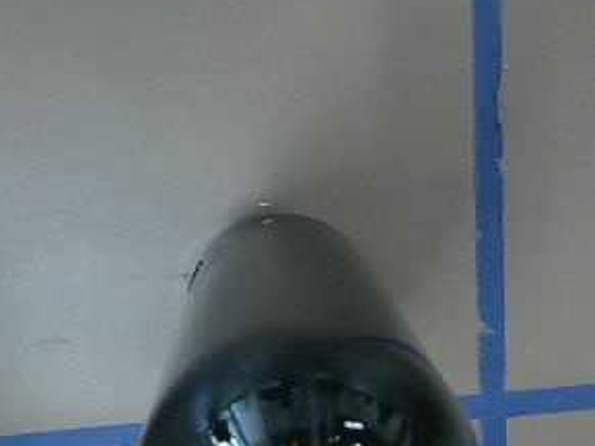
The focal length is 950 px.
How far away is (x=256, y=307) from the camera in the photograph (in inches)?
8.69

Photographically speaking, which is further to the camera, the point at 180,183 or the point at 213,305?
the point at 180,183

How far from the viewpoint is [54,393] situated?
0.342 meters

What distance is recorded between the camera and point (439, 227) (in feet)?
1.106

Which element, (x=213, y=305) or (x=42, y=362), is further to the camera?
(x=42, y=362)

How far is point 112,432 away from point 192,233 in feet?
0.267

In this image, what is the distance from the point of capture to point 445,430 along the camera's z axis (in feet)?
0.614

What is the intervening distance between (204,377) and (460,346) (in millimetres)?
176

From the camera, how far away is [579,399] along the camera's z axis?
35.3 centimetres

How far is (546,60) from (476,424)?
0.436 feet

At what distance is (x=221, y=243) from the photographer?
32.3 cm

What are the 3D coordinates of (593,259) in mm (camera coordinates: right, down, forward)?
(105, 13, 342)

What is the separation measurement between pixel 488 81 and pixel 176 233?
11.9 centimetres

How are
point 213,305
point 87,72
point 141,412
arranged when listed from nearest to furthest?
point 213,305, point 87,72, point 141,412

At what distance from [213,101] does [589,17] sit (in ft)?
0.424

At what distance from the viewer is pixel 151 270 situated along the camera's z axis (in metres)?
0.335

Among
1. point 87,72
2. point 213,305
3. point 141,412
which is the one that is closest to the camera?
point 213,305

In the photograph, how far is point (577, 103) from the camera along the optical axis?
1.086 feet

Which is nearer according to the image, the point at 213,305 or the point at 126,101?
the point at 213,305

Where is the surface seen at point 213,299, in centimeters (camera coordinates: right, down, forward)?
(-2.3, 2.1, 25.8)

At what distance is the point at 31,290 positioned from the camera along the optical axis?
33.4 cm

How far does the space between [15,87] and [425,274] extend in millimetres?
156

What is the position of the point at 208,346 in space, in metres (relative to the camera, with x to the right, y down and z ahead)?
(-0.019, 0.027, 0.204)
